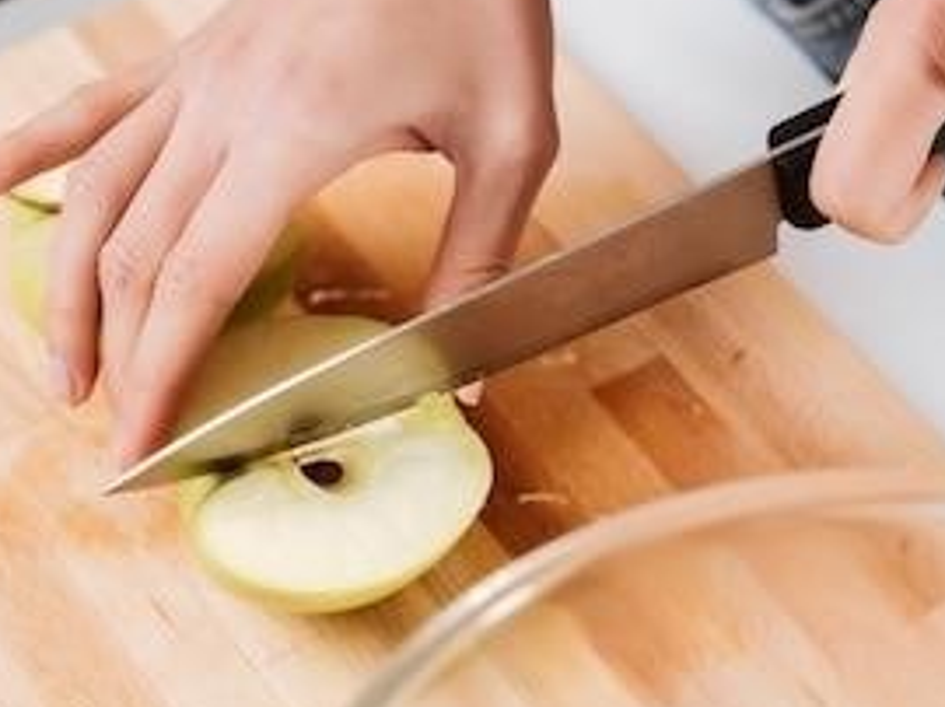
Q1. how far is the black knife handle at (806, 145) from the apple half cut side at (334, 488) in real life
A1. 14.3 cm.

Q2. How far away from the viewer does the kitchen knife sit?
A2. 103.9 cm.

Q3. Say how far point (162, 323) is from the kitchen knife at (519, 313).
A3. 8.8 cm.

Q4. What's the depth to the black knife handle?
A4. 102.7 cm.

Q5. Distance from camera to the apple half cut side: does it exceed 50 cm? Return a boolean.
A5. True

